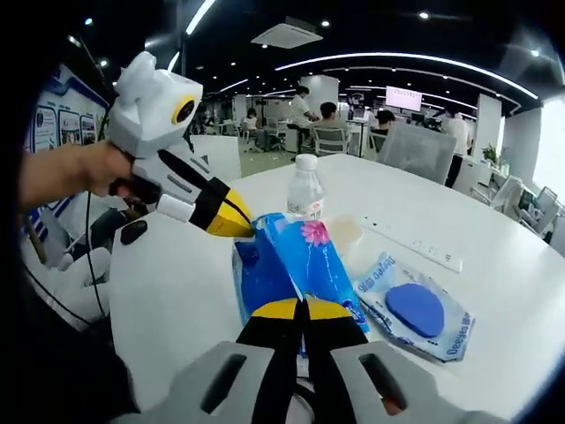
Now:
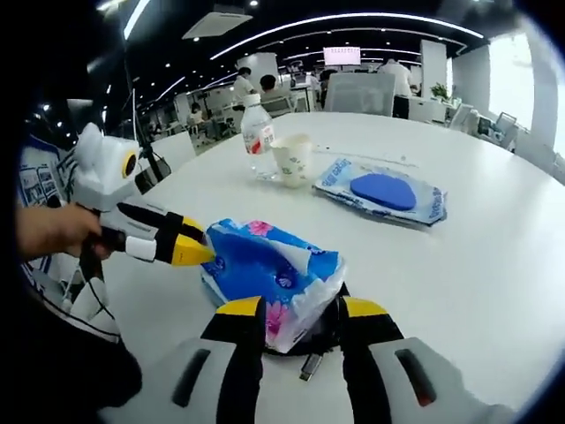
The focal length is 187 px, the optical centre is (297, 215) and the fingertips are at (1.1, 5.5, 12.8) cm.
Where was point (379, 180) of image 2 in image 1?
[416, 294]
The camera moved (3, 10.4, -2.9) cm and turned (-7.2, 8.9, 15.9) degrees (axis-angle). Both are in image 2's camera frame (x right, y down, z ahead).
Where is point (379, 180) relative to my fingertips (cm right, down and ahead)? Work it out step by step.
Same point in image 1: (416, 294)
Lens distortion: too large to triangulate
Depth ≈ 29.8 cm
Right of the camera ≈ 14.1 cm
Down from the camera ≈ -6.0 cm
From the fingertips = (right, down, depth) − fingertips = (14.1, -6.0, 29.8) − (1.1, 5.5, 12.8) = (13.0, -11.5, 17.0) cm
Would the fingertips close on that exact spot? no
